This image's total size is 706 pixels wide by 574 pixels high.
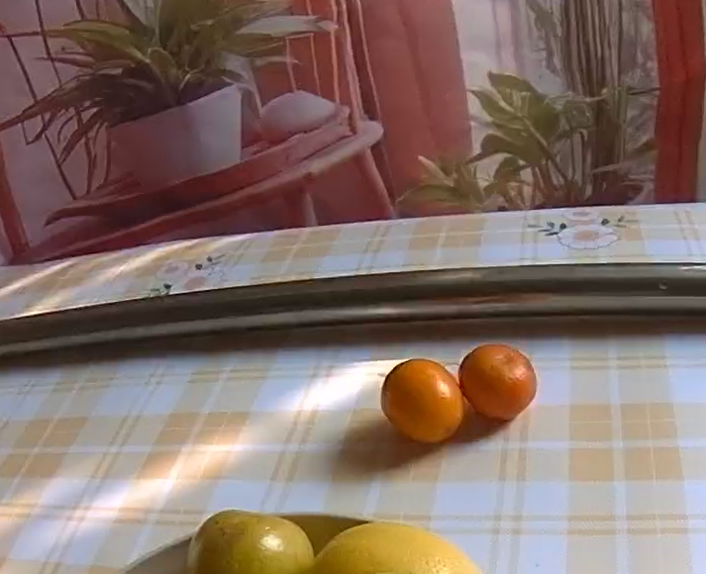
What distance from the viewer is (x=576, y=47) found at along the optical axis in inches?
34.54

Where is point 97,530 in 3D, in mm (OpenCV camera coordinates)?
(-125, 112, 328)

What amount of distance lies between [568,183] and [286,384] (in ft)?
2.216

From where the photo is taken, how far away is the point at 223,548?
240 millimetres

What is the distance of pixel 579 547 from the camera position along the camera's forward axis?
26.2cm

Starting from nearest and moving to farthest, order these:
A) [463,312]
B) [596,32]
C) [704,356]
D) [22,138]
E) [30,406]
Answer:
[704,356] → [463,312] → [30,406] → [22,138] → [596,32]

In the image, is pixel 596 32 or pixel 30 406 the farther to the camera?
pixel 596 32

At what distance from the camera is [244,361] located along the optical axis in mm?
422

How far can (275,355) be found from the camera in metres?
0.420

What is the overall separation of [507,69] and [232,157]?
13.58 inches

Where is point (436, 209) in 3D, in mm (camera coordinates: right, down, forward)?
(102, -99, 922)

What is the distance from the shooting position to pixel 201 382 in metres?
0.413

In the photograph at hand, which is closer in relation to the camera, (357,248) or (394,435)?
(394,435)

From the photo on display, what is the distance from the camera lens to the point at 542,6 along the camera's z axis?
840 millimetres

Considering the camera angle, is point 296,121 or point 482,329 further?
point 296,121

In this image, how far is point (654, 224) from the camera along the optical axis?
0.466 metres

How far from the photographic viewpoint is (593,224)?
481 millimetres

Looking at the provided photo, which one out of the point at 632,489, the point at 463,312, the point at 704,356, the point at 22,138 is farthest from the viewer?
the point at 22,138

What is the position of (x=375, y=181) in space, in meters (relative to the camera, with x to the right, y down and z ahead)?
(0.026, -0.126, 0.873)

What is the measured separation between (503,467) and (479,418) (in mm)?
34

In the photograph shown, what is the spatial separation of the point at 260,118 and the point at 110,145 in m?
0.159

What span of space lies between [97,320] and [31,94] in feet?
1.145

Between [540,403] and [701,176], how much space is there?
88.3 centimetres
